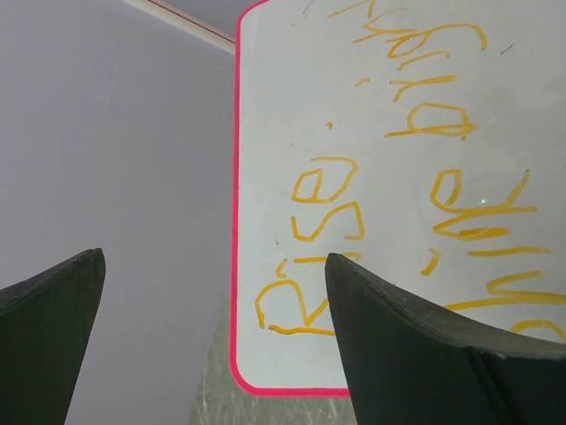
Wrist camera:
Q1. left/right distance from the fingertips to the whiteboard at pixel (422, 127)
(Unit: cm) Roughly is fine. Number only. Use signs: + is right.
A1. 15

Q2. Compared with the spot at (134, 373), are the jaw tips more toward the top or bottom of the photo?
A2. top

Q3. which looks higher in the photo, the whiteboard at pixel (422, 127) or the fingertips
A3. the whiteboard at pixel (422, 127)

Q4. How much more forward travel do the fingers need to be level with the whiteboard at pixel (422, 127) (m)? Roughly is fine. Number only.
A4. 0.15

